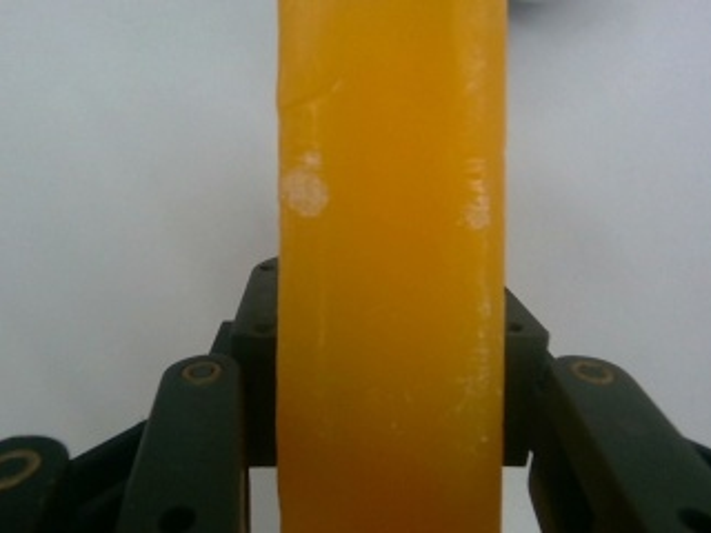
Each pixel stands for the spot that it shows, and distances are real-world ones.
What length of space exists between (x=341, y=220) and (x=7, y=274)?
171 millimetres

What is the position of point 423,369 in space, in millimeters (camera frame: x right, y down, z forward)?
(9, 14, 68)

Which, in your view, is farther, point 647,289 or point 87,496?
point 647,289

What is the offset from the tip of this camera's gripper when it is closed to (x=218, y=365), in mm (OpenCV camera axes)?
(-24, 7, -36)

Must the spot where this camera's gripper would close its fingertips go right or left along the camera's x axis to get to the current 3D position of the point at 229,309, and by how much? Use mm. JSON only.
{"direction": "left", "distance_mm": 50}

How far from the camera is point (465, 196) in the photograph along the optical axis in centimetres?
6.8

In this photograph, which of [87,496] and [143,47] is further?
[143,47]

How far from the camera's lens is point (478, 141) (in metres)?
0.068

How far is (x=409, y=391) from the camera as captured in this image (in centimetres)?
6.8

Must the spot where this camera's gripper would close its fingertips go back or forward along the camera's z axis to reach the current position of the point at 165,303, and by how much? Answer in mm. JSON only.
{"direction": "forward", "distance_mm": 68}

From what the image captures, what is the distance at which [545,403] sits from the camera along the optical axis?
76mm

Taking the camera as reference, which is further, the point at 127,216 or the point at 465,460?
the point at 127,216

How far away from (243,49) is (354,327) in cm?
16.8

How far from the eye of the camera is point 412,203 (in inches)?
2.65

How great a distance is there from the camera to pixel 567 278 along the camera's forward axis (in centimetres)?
19.4

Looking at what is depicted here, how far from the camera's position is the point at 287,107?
70mm

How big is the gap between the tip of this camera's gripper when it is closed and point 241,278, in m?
0.085

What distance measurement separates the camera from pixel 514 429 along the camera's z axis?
0.081m

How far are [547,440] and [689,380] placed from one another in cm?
15.5

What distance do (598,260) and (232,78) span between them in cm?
16.4

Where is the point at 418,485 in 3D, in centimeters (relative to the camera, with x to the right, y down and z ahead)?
(0.9, 3.1, 6.9)

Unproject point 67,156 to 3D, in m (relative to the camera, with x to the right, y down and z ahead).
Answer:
(-0.115, -0.044, 0.185)

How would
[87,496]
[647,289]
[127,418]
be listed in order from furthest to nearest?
1. [647,289]
2. [127,418]
3. [87,496]

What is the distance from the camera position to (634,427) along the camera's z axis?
0.208 feet

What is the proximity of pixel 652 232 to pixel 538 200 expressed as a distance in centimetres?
4.7

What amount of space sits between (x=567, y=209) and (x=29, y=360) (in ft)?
0.712

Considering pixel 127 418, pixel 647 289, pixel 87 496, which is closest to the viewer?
pixel 87 496
